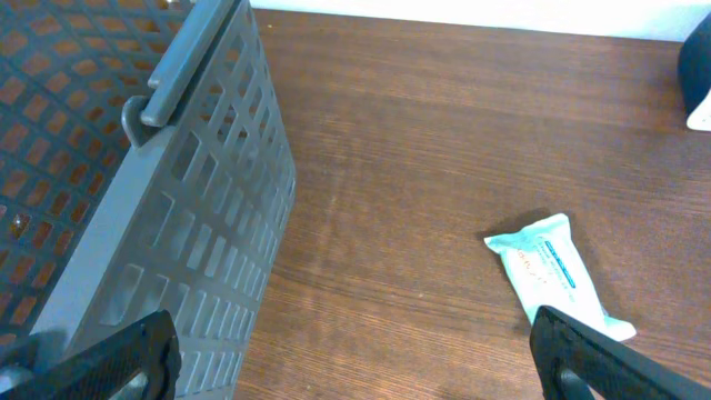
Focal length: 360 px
From the end effector fingertips to the white bag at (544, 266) it is 308 millimetres.
Relative to the camera, the grey plastic basket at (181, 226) sits at a depth of 196 millimetres.
The grey plastic basket is positioned to the gripper's left.
